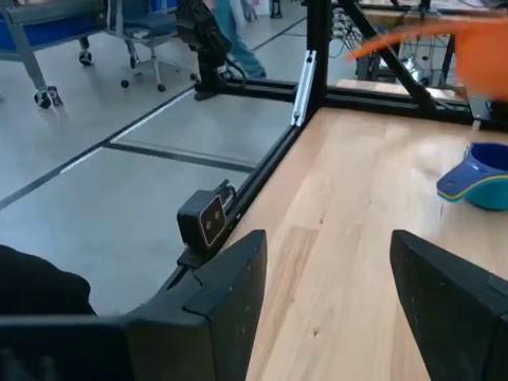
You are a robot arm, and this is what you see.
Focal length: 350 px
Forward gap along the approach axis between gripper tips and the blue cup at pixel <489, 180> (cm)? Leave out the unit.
28.2
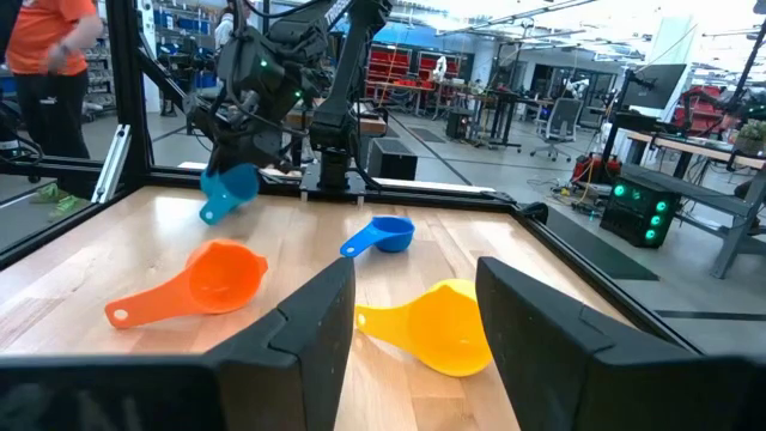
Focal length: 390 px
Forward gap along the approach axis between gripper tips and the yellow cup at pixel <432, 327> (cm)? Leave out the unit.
19.6
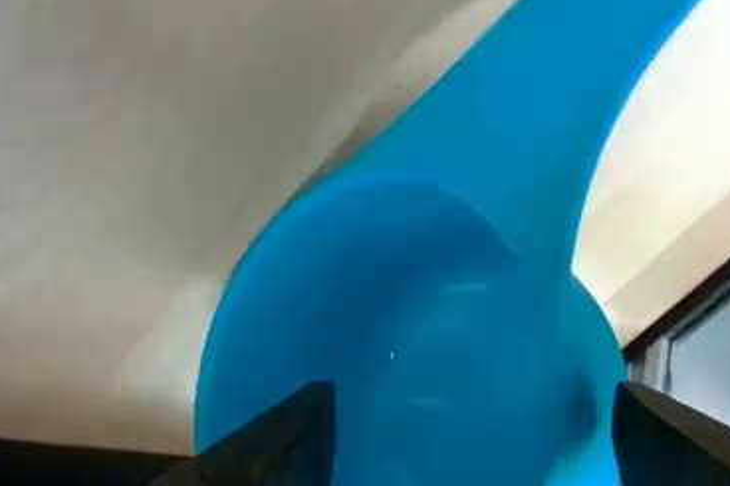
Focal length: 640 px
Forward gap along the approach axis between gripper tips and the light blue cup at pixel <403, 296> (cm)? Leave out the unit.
2.7
